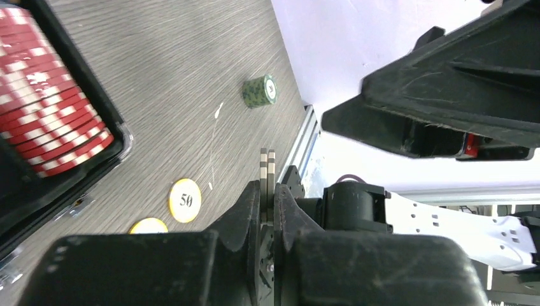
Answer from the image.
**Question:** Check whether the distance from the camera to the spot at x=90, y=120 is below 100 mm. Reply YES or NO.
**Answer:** NO

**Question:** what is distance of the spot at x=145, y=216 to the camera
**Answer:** 21.9 cm

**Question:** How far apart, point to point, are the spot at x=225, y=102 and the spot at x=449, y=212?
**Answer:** 32.4 cm

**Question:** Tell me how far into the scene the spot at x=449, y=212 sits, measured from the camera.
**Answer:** 35.9 cm

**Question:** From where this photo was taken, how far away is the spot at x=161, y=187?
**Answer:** 23.7 cm

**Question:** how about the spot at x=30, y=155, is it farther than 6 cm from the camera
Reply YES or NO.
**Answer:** YES

